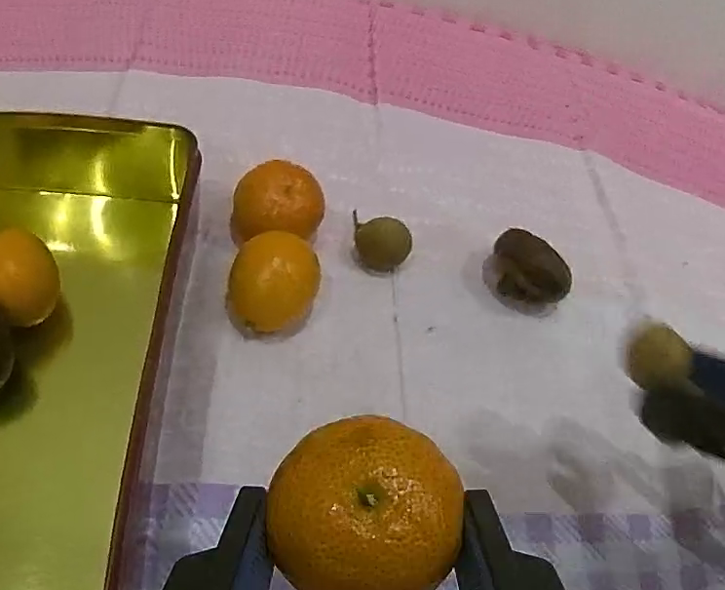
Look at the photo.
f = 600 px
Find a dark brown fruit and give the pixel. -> [532, 264]
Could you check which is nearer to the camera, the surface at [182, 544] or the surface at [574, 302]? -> The surface at [182, 544].
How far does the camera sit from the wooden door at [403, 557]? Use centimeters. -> Wooden door not visible.
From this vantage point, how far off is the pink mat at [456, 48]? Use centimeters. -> 42.6 cm.
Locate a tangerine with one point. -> [366, 513]
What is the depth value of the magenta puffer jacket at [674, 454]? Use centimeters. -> Not found.
